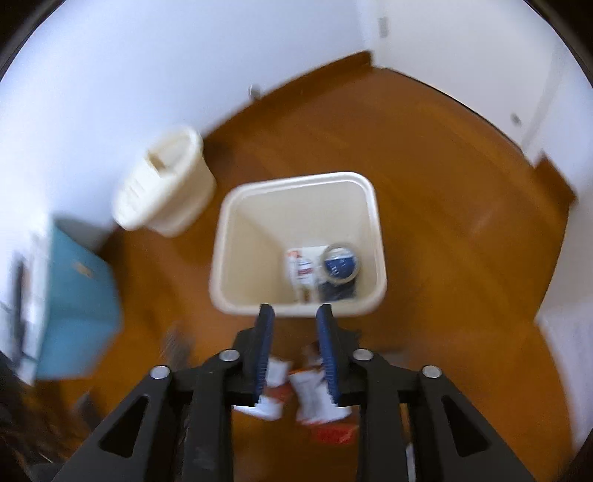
Quick one: depth of point (281, 94) (cm)? 80.5
Quick one: depth of point (477, 174) (cm)? 52.7
Quick one: depth of point (106, 245) (cm)? 77.5
Quick one: depth of point (449, 253) (cm)? 48.2
